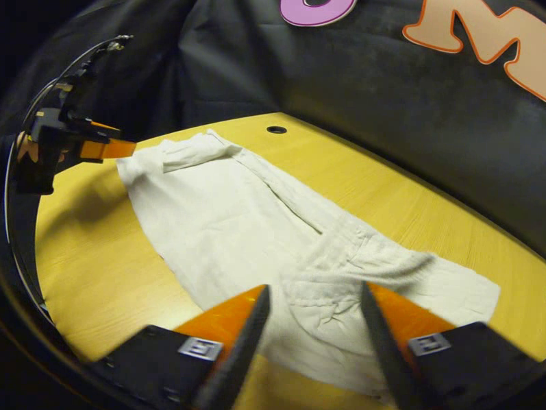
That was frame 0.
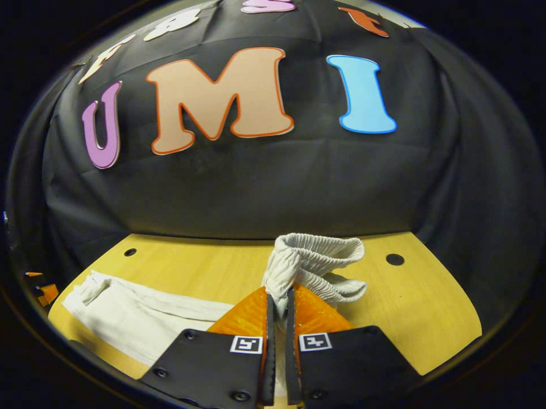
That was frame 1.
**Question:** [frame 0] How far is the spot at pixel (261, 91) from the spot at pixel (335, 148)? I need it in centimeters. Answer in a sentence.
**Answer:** The real-world distance between the spot at pixel (261, 91) and the spot at pixel (335, 148) is approximately 33cm.

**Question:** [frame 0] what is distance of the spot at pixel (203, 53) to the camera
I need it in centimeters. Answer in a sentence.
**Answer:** The distance between the lens and the spot at pixel (203, 53) is 63cm.

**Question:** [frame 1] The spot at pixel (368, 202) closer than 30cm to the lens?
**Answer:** no

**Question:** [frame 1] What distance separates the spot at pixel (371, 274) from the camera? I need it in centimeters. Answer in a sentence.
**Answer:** The spot at pixel (371, 274) appears at a camera distance of 46cm.

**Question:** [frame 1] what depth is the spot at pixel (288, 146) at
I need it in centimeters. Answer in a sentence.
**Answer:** The depth at the spot at pixel (288, 146) is 50cm.

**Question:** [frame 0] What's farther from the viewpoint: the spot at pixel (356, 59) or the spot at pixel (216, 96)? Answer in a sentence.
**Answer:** Between the spot at pixel (356, 59) and the spot at pixel (216, 96), the greater distance from the camera belongs to the spot at pixel (216, 96).

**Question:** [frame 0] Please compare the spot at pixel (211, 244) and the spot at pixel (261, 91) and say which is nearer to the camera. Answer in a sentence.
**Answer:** From the camera's viewpoint, the closer of the spot at pixel (211, 244) and the spot at pixel (261, 91) is the spot at pixel (211, 244).

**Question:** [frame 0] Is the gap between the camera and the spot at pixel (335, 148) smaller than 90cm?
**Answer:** yes

